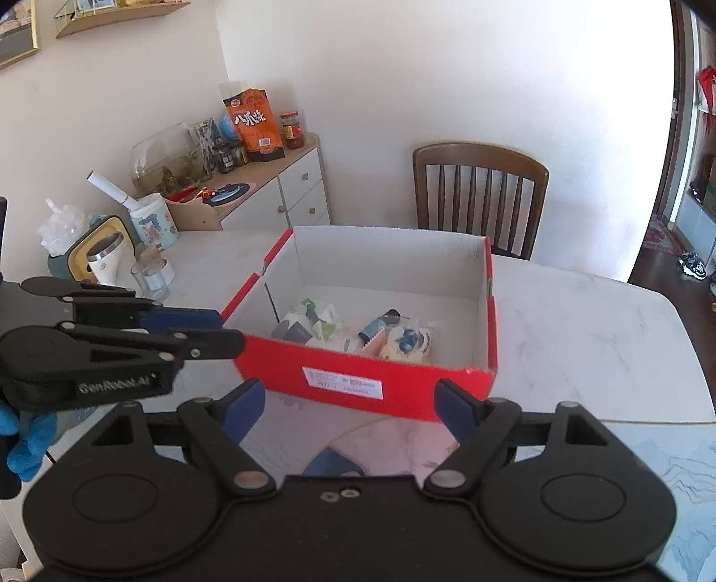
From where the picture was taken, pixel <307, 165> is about 109.2 cm away.
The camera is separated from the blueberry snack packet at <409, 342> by 36.9 cm.
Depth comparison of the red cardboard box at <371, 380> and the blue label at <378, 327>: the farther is the blue label.
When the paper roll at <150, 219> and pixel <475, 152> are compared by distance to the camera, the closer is the paper roll at <150, 219>.
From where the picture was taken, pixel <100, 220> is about 58.9 cm away.
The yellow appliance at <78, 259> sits 52.4 cm from the camera.
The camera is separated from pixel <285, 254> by 46.6 cm.
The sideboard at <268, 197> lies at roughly 91.8 cm from the camera.
